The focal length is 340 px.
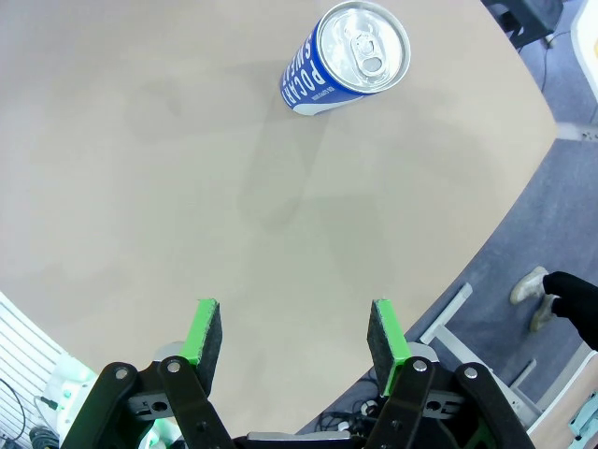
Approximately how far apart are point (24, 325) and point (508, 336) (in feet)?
6.64

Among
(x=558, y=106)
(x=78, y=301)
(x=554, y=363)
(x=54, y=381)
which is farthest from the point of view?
(x=554, y=363)

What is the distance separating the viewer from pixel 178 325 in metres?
0.30

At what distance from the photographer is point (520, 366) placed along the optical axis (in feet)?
5.49

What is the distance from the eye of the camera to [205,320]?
0.385ft

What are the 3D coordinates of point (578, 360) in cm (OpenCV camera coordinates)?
(209.1, 96.9, 178.2)

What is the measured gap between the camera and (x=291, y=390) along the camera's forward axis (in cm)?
34.8

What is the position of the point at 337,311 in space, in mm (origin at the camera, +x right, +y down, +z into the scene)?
(37, 80, 334)

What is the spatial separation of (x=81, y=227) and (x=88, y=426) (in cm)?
25.3

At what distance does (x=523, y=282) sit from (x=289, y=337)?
1.61 metres

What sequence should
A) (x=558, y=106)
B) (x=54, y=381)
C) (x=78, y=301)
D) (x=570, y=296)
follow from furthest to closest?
(x=558, y=106) → (x=570, y=296) → (x=54, y=381) → (x=78, y=301)

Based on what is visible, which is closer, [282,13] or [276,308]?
[282,13]

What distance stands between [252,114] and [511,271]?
5.379 feet

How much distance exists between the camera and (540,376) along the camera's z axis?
69.66 inches

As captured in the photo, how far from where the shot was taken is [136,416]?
8.6 cm

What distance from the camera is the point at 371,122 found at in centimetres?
29.5

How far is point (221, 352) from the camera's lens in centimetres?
32.0

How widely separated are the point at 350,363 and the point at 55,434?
1.793 ft

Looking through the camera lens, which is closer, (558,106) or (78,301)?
(78,301)

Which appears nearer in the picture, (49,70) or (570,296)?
(49,70)

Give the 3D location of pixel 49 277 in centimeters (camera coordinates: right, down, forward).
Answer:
(-24.9, 4.5, 26.6)

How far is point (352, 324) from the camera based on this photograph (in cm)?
34.2

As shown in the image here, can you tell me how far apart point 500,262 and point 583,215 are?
30.66 inches
